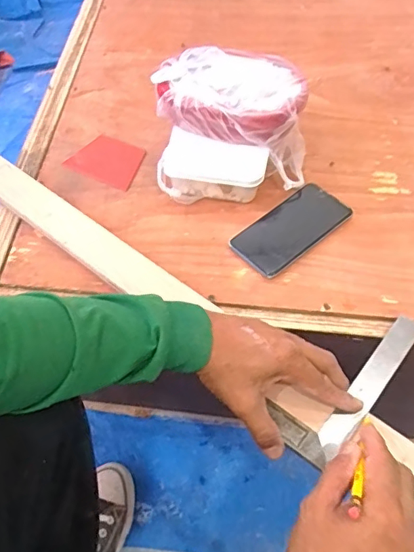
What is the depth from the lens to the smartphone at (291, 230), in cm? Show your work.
Edges: (247, 263), (333, 196)
Real size parallel to the image plane: about 14.0 cm
Size in the image = sqrt((333 - 247)^2 + (263 - 196)^2) = 109 px
Focal length: about 500 px
Distance = focal length * real size / size in the image = 500 * 14.0 / 109 = 64.2 cm
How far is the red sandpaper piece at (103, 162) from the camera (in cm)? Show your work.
Edges: (63, 162), (128, 189)
Real size parallel to the image plane: about 10.3 cm
Size in the image = sqrt((128 - 63)^2 + (189 - 162)^2) = 70 px
Distance = focal length * real size / size in the image = 500 * 10.3 / 70 = 73.6 cm
